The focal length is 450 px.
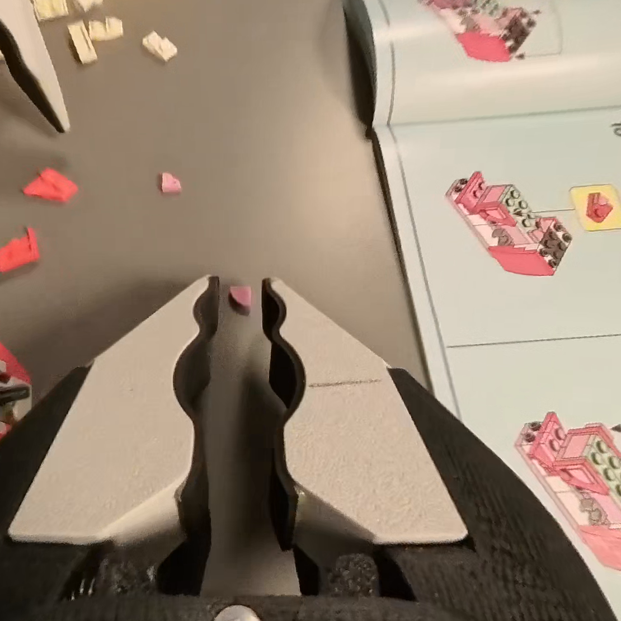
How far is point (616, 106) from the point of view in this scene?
0.707ft

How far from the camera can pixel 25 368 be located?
0.15 m

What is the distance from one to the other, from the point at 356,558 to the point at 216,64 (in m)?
0.22

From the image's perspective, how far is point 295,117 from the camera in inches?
8.06

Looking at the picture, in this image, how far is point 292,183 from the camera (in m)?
0.19

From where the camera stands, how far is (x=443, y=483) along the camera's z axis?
0.245ft

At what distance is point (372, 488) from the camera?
0.07 meters

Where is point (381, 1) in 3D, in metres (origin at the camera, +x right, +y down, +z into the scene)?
(0.028, -0.134, 0.207)

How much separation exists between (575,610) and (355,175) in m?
0.16

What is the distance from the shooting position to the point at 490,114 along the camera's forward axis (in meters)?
0.21

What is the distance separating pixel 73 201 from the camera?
0.581ft

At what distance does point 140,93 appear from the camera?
204mm

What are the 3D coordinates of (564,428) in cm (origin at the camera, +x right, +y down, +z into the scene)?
(7.9, 3.8, 15.7)

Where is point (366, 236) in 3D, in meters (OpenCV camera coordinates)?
(0.020, -0.028, 0.183)
